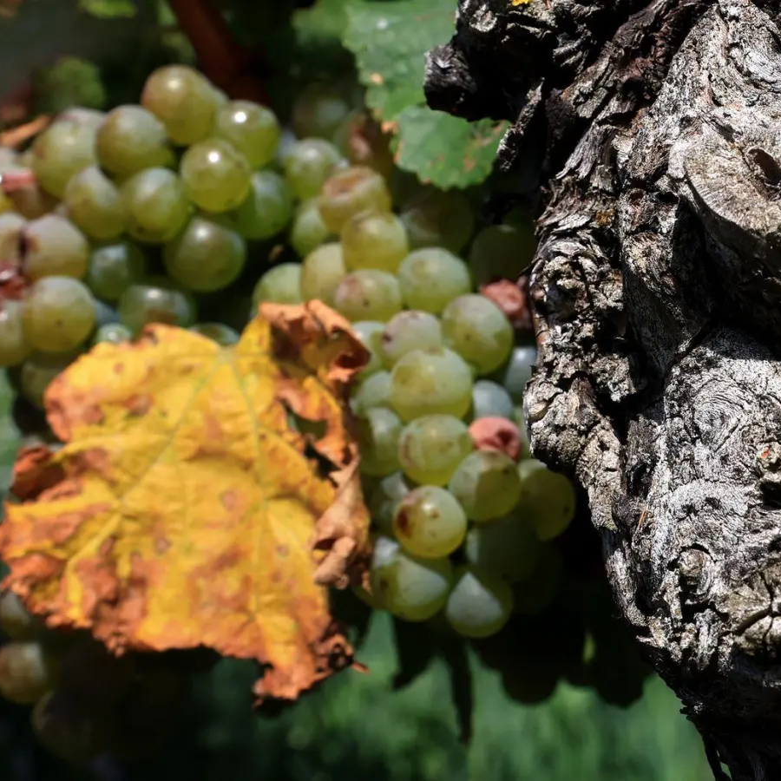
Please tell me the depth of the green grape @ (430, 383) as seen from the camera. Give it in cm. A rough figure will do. around 31 cm
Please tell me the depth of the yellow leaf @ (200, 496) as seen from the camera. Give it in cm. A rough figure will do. around 32 cm
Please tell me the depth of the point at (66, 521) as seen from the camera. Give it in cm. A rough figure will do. around 32 cm
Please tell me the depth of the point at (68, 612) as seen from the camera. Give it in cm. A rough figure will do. around 31 cm
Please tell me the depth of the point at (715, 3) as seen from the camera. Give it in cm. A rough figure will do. around 27 cm
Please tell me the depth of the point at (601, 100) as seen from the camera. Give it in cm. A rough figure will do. around 27 cm
